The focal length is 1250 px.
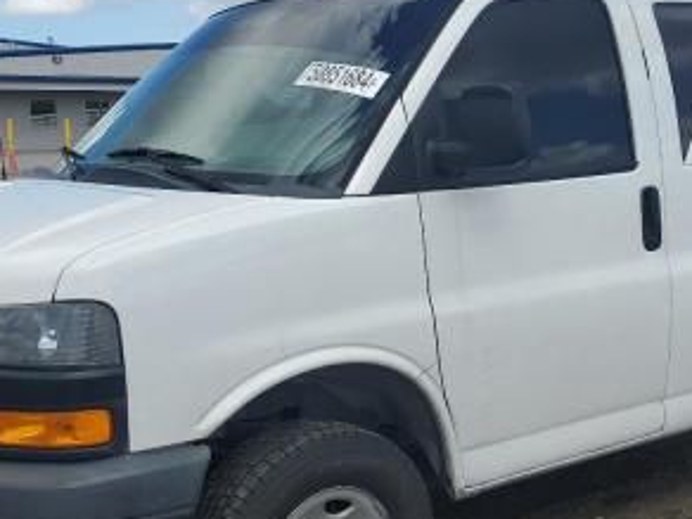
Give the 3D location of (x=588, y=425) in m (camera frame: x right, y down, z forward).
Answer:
(0.84, 0.57, 4.26)

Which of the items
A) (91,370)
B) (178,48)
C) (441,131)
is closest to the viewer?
(91,370)

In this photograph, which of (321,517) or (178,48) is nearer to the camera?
(321,517)

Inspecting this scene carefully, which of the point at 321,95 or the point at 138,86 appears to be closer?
the point at 321,95

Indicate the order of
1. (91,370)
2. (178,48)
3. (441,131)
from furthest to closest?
(178,48)
(441,131)
(91,370)

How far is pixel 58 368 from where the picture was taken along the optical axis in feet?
10.5

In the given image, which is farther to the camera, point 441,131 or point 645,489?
point 645,489

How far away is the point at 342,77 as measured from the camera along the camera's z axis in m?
3.98

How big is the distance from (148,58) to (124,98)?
63.1 metres

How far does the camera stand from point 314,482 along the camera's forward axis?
11.6ft

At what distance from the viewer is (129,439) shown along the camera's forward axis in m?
3.27

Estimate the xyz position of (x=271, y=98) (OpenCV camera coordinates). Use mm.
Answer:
(-238, -520, 4102)

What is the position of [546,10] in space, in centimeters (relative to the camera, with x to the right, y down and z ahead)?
(68, -85, 426)

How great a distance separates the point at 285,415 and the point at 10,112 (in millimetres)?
54616

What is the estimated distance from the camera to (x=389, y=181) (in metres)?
3.74

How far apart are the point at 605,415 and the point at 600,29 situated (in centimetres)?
135

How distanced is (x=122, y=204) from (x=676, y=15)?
220cm

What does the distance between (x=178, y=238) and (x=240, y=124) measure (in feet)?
2.69

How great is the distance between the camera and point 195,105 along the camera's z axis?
437 centimetres

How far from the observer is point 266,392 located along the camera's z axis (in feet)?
11.6

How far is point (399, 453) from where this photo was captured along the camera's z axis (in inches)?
148

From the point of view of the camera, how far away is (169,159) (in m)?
4.15

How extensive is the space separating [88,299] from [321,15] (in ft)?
5.16
